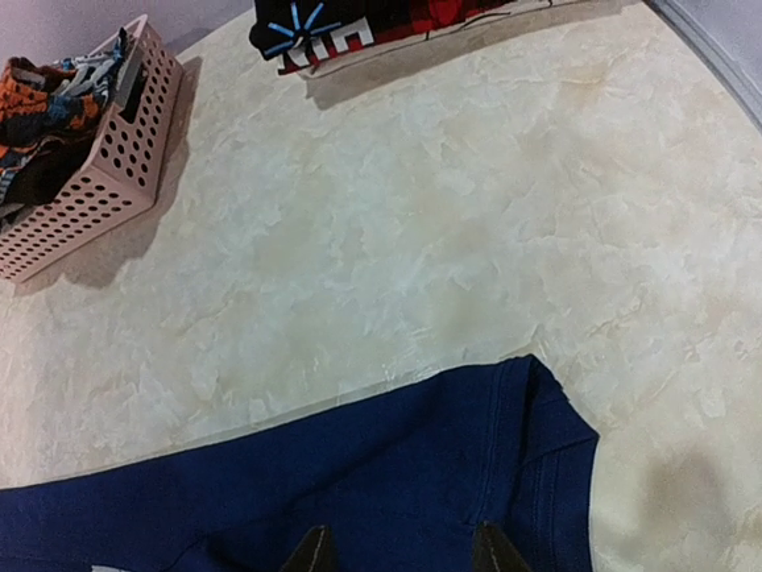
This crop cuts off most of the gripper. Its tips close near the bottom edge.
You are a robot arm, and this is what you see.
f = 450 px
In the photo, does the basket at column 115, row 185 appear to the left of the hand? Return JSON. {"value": true}
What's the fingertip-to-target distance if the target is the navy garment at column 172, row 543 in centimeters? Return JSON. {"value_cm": 22.7}
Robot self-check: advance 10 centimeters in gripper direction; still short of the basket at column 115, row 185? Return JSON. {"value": true}
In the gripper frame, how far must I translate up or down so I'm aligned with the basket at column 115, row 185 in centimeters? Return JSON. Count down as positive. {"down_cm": -5.5}
